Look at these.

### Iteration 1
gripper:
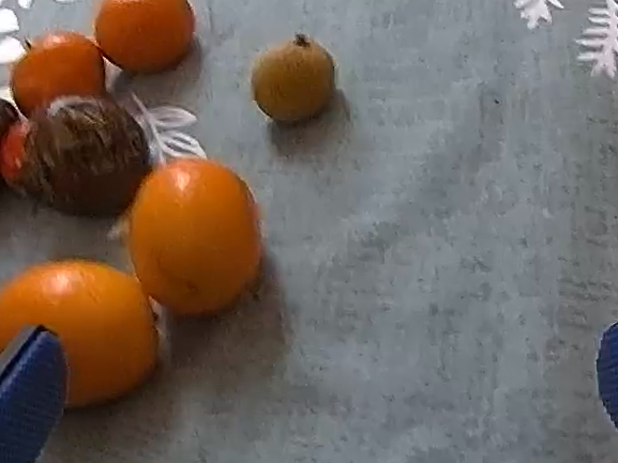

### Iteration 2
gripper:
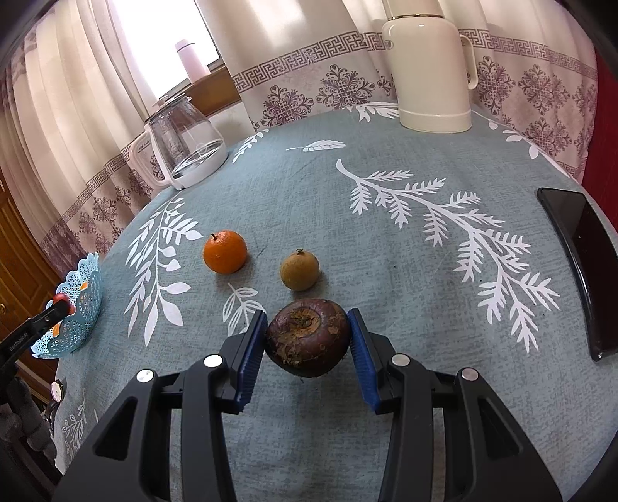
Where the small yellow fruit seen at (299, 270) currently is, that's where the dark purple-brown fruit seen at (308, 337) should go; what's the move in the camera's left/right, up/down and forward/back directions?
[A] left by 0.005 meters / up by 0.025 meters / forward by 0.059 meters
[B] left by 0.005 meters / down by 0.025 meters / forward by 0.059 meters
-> A
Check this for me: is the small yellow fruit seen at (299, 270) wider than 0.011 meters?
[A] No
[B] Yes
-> B
